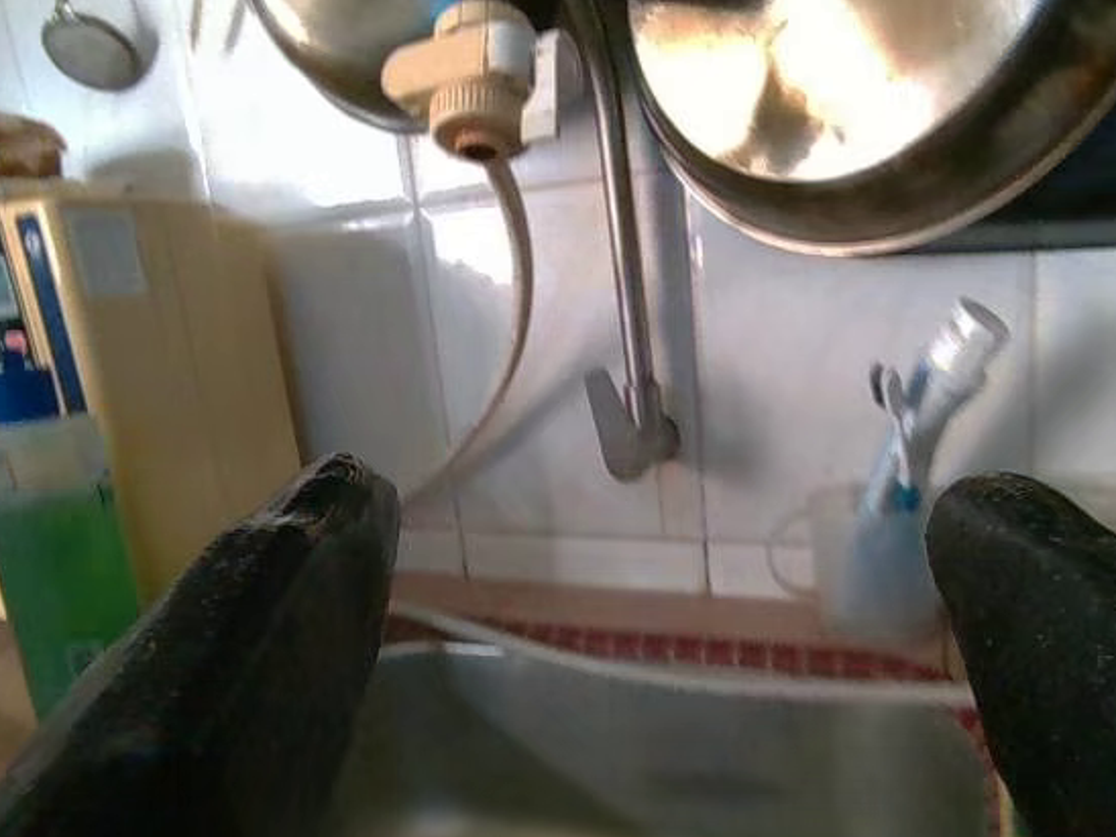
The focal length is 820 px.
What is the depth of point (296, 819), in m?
0.069
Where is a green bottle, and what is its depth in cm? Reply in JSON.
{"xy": [37, 473], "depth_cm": 39.2}
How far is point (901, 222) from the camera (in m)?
0.404
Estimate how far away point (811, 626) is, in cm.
47.6
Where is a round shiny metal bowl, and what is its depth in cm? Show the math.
Location: (844, 117)
Edges: (648, 117), (1100, 117)
Size in the image = 1100 − 648 = 452 px
Actual size ≈ 21.1 cm
Depth = focal length × actual size / size in the image = 820 × 21.1 / 452 = 38.3 cm
